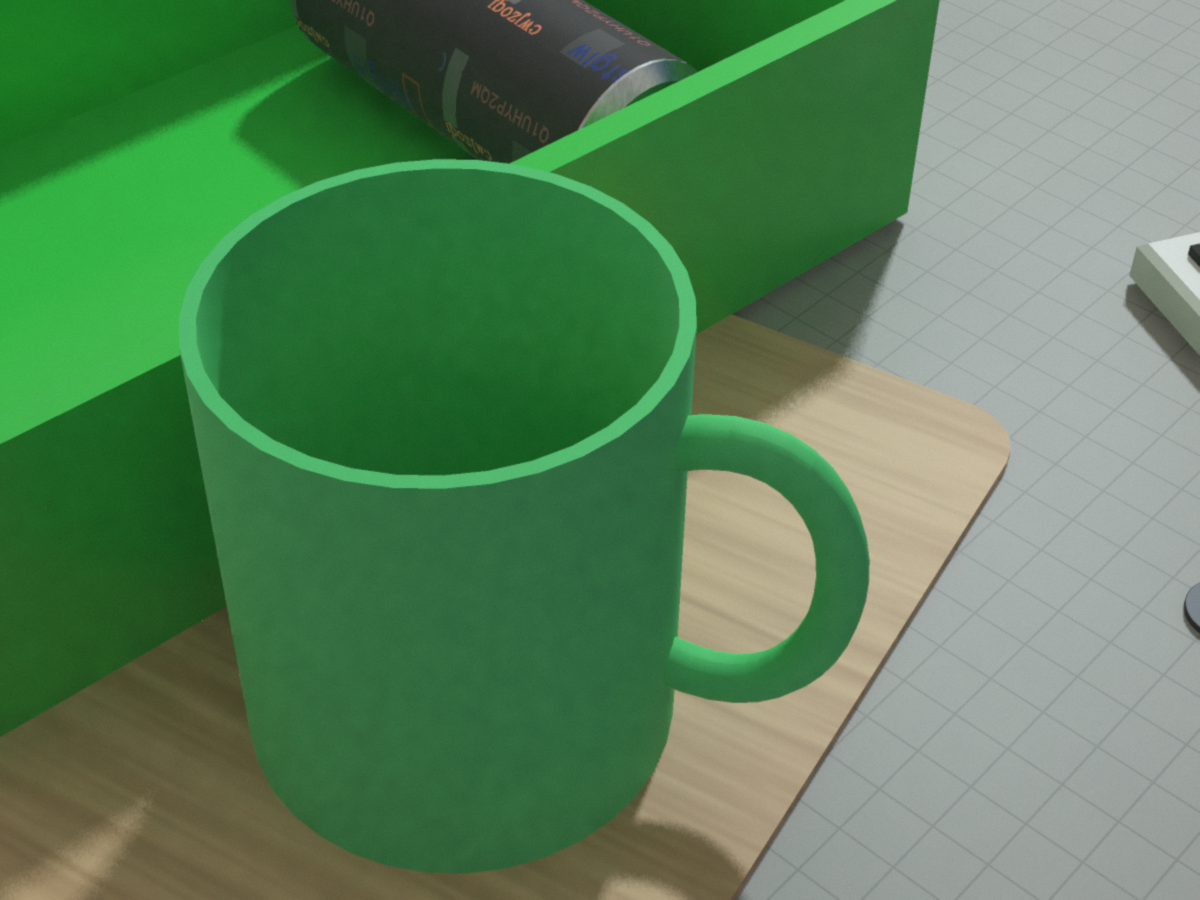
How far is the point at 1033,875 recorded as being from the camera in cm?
38.3

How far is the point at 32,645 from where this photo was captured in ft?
1.293

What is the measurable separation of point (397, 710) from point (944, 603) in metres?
0.149

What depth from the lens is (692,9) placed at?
1.839 ft

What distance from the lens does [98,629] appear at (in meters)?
0.405

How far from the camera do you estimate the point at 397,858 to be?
0.378 metres

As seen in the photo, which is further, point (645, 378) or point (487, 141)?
point (487, 141)

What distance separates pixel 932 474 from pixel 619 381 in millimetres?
112

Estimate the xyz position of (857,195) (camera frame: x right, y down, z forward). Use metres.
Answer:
(0.070, -0.070, 0.519)

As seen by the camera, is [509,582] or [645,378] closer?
[509,582]

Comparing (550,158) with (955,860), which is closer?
(955,860)

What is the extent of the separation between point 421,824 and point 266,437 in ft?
0.311

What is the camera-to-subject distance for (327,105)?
57.3cm

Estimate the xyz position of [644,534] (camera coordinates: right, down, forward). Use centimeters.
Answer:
(0.8, 1.5, 33.9)

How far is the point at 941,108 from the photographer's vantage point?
0.585 meters

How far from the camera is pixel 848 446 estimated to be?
1.545 feet

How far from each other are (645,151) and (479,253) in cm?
7.7
